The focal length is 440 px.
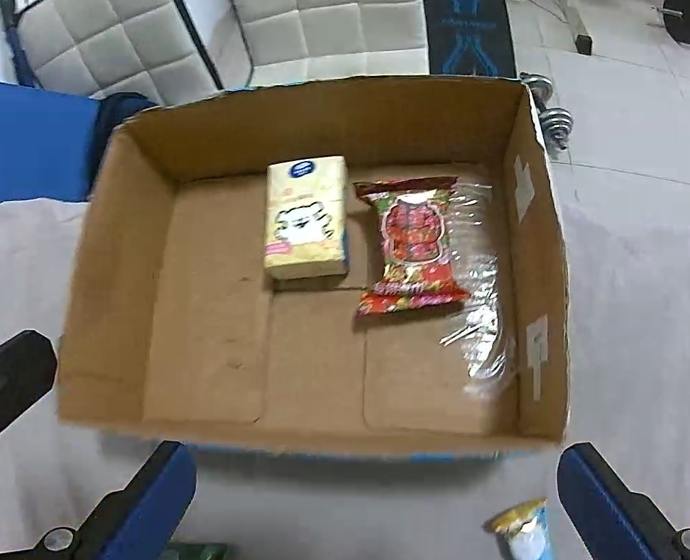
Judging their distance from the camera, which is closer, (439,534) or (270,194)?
(439,534)

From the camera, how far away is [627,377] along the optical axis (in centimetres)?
29.3

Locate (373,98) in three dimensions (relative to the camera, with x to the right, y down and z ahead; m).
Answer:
(0.019, -0.136, 0.309)

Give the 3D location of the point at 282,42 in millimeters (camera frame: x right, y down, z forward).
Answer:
(-143, -521, 857)

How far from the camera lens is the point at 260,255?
376 mm

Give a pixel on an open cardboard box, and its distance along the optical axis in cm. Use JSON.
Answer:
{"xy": [542, 265], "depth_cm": 25.9}

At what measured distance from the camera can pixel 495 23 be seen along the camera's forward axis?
1.187 m

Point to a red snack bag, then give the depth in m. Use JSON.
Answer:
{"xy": [414, 243], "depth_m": 0.323}

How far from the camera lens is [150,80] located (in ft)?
2.752

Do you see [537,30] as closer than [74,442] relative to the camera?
No

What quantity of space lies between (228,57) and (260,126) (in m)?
0.714

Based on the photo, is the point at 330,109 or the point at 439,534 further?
the point at 330,109

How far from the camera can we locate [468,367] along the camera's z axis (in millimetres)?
316

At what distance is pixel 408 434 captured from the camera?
0.305m

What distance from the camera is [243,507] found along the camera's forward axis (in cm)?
30.7

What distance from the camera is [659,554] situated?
5.2 cm

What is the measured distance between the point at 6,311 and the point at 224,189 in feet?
1.045

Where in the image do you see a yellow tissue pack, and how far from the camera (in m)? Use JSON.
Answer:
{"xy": [306, 218], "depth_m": 0.331}

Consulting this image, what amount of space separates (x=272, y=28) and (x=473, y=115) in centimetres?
70.6

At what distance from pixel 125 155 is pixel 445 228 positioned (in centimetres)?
27.6
